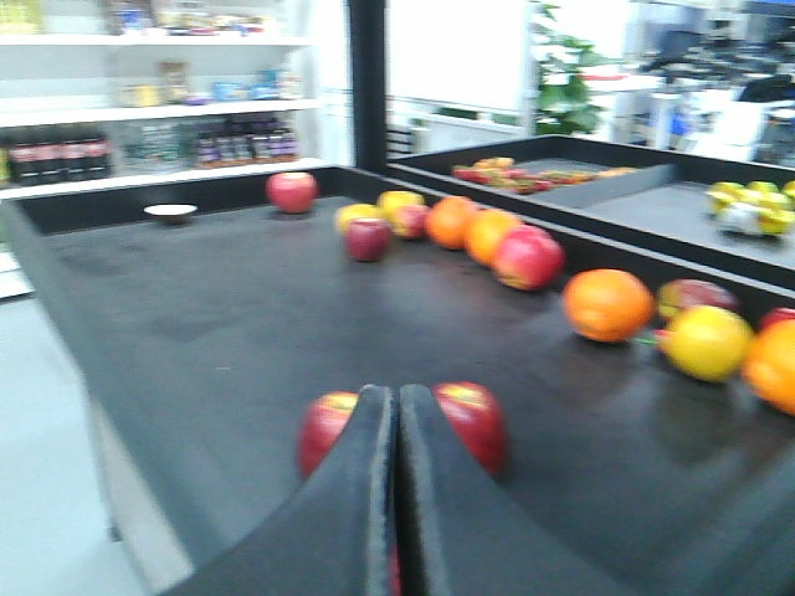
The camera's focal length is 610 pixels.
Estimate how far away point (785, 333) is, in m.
0.629
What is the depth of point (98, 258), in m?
1.029
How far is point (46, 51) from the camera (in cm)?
266.2
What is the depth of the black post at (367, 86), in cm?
139.2
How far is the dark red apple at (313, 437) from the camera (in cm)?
48.7
